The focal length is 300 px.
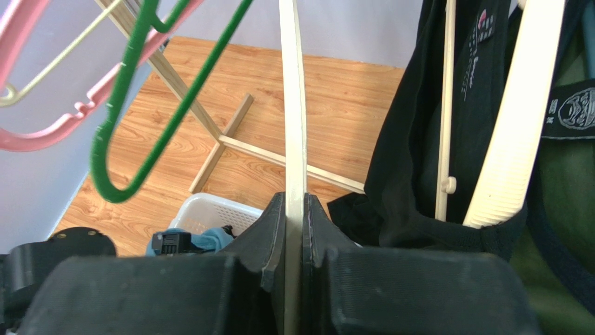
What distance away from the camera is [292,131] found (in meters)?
0.122

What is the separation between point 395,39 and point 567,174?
53.9cm

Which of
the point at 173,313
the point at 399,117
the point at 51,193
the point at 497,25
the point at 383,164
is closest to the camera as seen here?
the point at 173,313

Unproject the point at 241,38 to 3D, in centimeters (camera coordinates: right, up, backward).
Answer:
(-14.2, 34.6, -81.0)

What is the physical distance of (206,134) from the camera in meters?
0.727

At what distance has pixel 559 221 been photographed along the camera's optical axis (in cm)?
17.9

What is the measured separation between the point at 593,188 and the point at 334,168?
475 mm

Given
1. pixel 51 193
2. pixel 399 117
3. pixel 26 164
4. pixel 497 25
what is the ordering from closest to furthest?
pixel 497 25 < pixel 399 117 < pixel 26 164 < pixel 51 193

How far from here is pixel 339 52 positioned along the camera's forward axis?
73.1 cm

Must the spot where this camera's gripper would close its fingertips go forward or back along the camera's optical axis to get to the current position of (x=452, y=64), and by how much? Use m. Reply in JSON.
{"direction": "forward", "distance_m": 0.076}

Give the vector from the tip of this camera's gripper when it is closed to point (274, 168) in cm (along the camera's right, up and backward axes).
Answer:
(-4.2, 1.3, -51.1)

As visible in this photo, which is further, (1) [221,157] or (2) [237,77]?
(2) [237,77]

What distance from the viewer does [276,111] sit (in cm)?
71.9

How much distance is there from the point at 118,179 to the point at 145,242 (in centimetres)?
18.4

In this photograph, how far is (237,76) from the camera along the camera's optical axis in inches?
30.94

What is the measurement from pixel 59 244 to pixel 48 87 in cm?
58.6

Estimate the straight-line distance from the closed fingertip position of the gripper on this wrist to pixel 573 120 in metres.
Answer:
0.181

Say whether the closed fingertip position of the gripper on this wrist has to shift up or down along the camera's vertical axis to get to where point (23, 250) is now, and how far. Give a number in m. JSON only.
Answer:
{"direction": "down", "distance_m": 0.047}

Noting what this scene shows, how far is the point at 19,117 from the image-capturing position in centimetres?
61.5

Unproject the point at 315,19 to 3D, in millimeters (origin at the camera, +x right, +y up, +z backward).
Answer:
(48, 327, -665)

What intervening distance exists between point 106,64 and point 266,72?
404 millimetres

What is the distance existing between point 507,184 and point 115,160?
32.30 inches

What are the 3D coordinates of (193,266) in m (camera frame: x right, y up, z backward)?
(-0.011, -0.011, -0.034)

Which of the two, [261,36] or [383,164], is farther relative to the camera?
[261,36]

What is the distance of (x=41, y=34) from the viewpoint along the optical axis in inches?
24.62

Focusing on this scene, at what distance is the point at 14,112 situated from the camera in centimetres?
60.5

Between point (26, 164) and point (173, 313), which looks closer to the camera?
point (173, 313)
